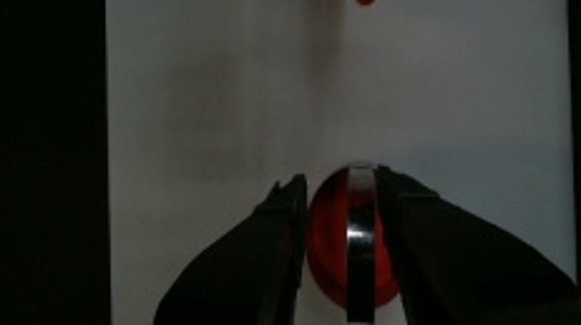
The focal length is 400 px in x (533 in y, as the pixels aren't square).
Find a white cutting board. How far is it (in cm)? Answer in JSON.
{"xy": [242, 56], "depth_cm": 22.4}
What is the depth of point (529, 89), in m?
0.210
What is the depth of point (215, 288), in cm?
7.8
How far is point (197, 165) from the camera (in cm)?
22.7
